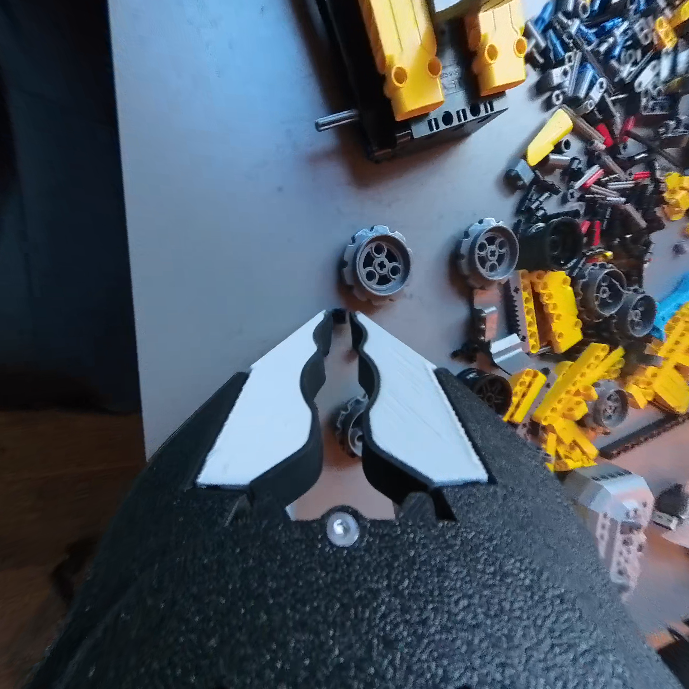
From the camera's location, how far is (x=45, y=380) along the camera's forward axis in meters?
0.214

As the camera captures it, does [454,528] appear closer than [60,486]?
Yes

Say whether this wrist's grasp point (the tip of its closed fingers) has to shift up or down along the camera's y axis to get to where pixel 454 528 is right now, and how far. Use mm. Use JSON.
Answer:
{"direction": "down", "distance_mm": 47}

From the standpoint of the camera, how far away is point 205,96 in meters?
0.124

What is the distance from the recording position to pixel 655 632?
0.309 m

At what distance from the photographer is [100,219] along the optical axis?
0.188m

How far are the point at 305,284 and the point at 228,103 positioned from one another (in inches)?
3.31

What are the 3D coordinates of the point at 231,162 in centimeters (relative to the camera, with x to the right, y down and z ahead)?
(-5.1, -8.3, 13.1)

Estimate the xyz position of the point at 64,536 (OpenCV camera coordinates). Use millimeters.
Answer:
(-706, 484, 728)

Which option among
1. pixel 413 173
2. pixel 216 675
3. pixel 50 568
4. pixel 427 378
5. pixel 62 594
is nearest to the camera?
pixel 216 675

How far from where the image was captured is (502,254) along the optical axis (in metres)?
0.169

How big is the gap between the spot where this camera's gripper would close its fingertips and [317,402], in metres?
0.049

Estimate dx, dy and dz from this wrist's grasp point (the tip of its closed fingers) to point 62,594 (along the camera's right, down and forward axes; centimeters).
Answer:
(-64.5, 58.8, 51.0)

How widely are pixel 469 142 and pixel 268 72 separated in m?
0.110

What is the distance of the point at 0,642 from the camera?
72.1cm

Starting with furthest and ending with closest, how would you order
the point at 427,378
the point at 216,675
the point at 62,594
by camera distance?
1. the point at 62,594
2. the point at 427,378
3. the point at 216,675

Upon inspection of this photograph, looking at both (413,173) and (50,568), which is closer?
(413,173)

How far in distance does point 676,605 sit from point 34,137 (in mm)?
691

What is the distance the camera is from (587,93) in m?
0.173

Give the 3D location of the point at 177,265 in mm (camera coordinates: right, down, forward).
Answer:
(-76, -36, 131)

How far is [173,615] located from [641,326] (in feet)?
0.984

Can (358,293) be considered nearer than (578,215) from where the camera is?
Yes

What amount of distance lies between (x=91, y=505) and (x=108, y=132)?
3.009ft

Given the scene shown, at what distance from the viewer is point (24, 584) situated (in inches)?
28.32

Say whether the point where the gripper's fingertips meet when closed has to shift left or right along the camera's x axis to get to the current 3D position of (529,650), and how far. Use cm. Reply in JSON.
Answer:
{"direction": "right", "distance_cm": 2.5}

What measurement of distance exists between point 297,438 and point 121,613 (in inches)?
1.58

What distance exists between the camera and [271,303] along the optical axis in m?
0.146
